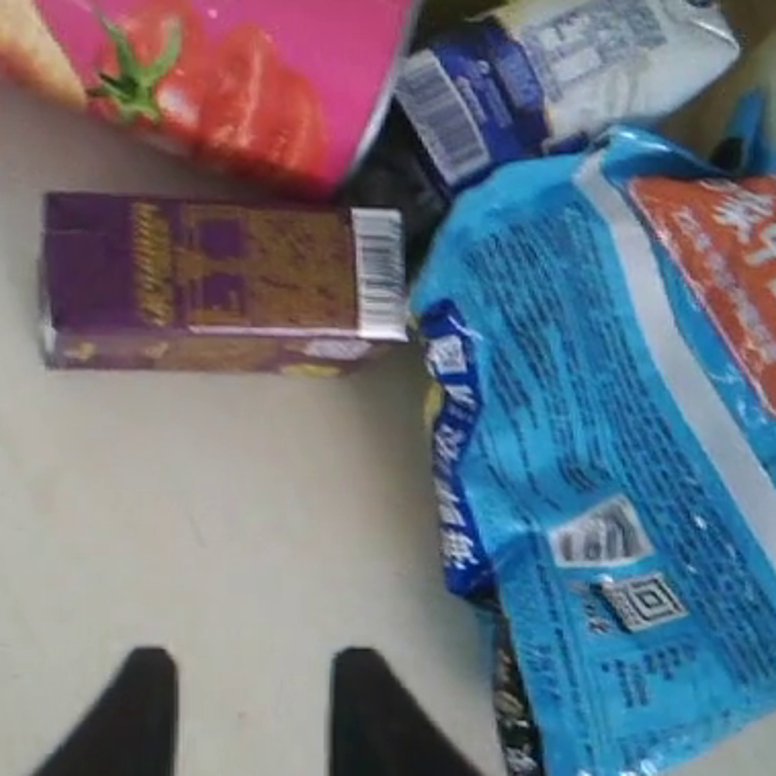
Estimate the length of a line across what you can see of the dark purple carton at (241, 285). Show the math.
True span ≈ 8.6 cm
Edges: (41, 279), (403, 290)
Apparent span = √((403 - 41)² + (290 - 279)²) = 362 px
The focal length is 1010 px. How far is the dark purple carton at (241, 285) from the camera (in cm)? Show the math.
Depth = focal length · true span / apparent span = 1010 · 8.6 / 362 = 24.0 cm
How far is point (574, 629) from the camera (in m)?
0.24
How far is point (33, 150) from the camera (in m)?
0.28
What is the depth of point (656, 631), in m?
0.25
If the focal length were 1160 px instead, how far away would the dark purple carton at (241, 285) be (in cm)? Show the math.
Depth = focal length · true span / apparent span = 1160 · 8.6 / 362 = 27.6 cm
